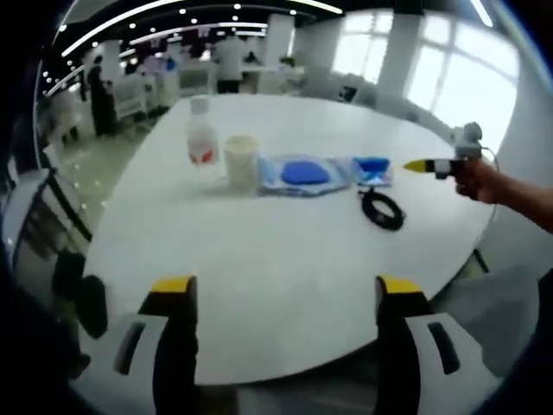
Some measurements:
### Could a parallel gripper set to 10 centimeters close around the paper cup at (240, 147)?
yes

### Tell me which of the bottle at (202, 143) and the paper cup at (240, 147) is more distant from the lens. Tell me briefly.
The paper cup, it's more distant.

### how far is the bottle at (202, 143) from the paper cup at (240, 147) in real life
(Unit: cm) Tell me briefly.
Close to 7.4 centimeters.

